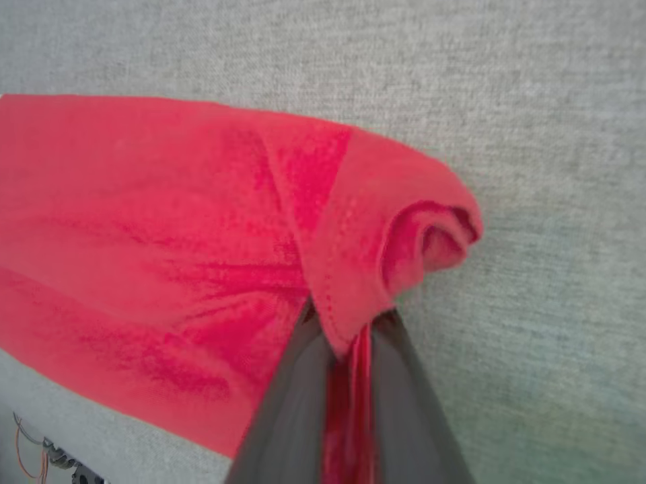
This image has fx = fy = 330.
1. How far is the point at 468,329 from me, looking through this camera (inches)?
3.5 inches
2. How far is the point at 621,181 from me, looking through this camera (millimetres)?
72 millimetres
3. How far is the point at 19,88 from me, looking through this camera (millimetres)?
162 millimetres
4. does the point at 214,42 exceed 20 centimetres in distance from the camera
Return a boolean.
false
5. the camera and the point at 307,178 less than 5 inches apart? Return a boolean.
true
